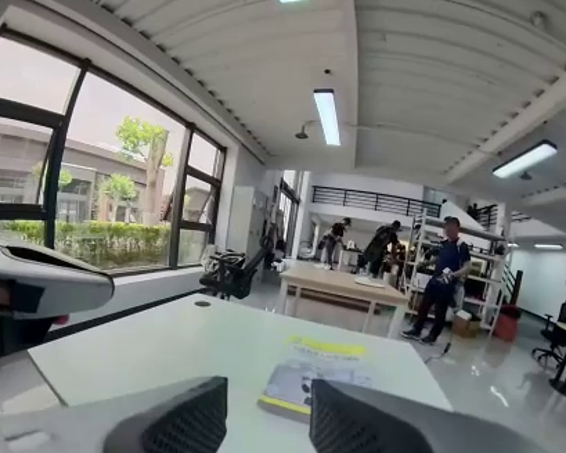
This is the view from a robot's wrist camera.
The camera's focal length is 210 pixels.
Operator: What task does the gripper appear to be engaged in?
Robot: Possibly reaching for a book
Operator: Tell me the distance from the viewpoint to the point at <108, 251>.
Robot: approximately 2.00 m
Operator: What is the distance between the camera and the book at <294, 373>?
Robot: approximately 0.32 m
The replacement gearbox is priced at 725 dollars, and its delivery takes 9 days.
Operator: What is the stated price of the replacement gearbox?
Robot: The replacement gearbox is priced at 725 dollars.
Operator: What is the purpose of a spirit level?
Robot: A spirit level is used to check whether a surface is perfectly horizontal or vertical.
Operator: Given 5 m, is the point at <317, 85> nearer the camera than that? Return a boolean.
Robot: true
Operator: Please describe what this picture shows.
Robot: The picture shows a bright indoor workspace with large windows, tables, shelving and several people in the background, seen from behind two dark gripper fingers near a book on a white table.
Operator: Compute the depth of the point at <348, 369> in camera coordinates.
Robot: approximately 0.38 m
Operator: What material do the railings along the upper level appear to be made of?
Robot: The railings appear to be made of dark metal.
